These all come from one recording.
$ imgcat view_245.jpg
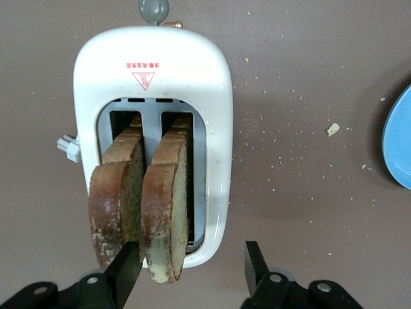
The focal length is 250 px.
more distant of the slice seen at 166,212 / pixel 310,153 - pixel 310,153
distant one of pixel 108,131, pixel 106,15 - pixel 106,15
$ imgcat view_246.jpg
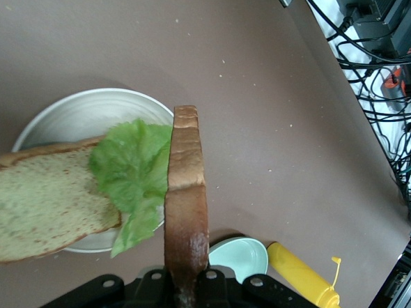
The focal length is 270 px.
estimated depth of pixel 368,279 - 99.0 centimeters
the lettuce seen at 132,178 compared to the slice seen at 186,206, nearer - the slice
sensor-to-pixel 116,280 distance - 11.3 centimeters
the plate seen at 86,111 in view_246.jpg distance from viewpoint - 28.1 centimeters
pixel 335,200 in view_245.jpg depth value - 39.7 centimeters
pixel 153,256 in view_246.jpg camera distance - 41.4 centimeters
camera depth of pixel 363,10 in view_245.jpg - 30.4 centimeters
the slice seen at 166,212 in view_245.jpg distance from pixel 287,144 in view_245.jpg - 26.5 centimeters
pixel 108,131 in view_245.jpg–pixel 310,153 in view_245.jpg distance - 28.7 centimeters
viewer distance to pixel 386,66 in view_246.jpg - 49.3 centimeters
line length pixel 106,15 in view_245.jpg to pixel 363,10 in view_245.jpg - 32.0 centimeters
